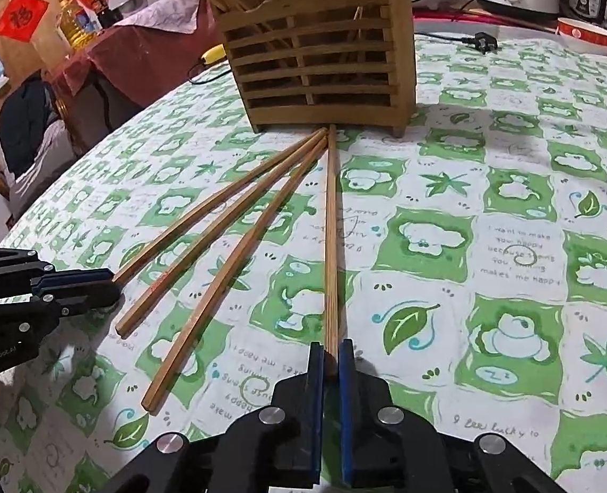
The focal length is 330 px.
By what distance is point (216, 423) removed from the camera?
0.116m

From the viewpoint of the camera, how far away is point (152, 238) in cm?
21.8

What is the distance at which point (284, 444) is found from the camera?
6.9 centimetres

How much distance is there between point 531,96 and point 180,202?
328mm

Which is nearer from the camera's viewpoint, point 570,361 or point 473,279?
point 570,361

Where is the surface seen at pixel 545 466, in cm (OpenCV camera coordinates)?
(8.1, 7.4, 6.9)

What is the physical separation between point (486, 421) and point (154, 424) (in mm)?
138

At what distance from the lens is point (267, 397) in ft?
0.394

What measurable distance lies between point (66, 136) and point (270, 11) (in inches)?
62.11

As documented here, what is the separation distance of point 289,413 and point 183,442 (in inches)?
1.20

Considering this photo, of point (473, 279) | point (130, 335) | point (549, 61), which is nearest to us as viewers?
point (473, 279)

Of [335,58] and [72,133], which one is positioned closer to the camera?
[335,58]

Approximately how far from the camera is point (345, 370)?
9.7 centimetres

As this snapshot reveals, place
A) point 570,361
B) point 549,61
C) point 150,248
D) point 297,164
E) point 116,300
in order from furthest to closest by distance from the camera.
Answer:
1. point 549,61
2. point 297,164
3. point 150,248
4. point 116,300
5. point 570,361

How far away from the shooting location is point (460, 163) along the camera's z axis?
185mm

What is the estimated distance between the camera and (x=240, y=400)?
122 millimetres

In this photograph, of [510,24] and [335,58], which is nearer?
[335,58]

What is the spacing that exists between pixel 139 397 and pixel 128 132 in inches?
17.81

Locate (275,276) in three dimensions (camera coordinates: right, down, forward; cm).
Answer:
(-1.4, 1.5, 16.3)

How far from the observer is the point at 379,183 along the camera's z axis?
19.1 cm

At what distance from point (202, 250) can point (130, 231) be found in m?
0.088

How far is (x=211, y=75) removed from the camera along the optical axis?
569mm

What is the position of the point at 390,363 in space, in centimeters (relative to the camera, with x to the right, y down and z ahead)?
(3.3, 4.5, 11.6)
